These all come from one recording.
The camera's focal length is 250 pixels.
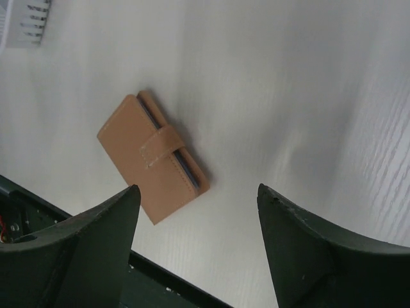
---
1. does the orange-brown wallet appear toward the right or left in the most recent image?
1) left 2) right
1) left
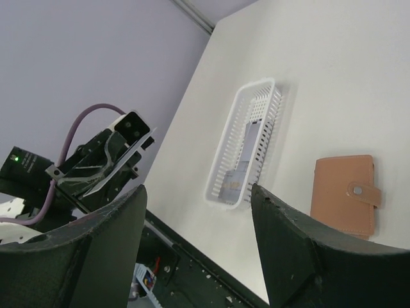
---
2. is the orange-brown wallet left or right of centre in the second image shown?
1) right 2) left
1) right
